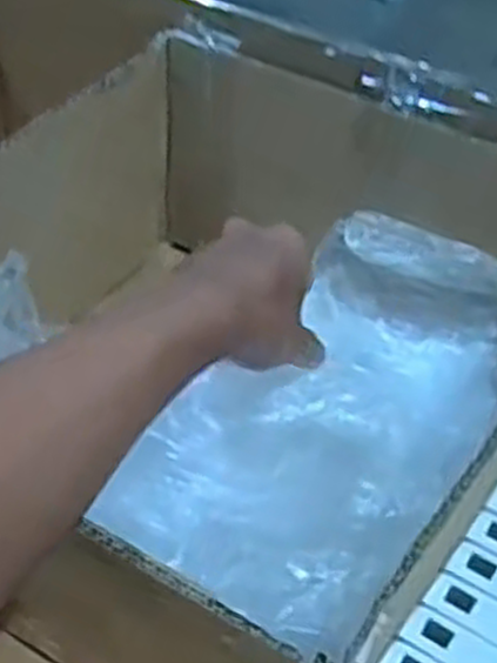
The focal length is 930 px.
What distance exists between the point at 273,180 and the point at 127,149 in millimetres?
98

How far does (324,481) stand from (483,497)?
0.270ft

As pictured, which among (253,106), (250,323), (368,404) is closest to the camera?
(250,323)

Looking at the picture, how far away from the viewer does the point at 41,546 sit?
1.005 ft

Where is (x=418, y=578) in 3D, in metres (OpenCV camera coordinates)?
(0.075, 0.109, 0.406)

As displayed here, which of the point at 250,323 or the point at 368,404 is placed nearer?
the point at 250,323

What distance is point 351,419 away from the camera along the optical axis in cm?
53.4

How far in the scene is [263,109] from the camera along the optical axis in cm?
60.3

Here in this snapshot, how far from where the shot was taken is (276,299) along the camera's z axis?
1.480ft

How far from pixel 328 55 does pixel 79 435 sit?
1.072 ft

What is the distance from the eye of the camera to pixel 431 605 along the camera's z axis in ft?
1.308

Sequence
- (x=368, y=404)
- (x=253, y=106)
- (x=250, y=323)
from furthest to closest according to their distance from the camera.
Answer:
(x=253, y=106) > (x=368, y=404) > (x=250, y=323)

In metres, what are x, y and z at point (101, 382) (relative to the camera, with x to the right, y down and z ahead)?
(-0.053, 0.018, 0.331)

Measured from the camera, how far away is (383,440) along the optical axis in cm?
52.8

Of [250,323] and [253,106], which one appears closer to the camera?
[250,323]

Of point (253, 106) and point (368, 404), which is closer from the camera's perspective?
point (368, 404)

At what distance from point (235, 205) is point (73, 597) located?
29.8 cm

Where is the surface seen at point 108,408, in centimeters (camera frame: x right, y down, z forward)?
(-5.0, 2.8, 33.2)

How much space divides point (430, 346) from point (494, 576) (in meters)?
0.204

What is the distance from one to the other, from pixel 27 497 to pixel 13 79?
0.494 m

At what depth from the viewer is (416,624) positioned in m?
0.392

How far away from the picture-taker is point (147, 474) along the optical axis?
1.542 feet

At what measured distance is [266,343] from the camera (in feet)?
1.482
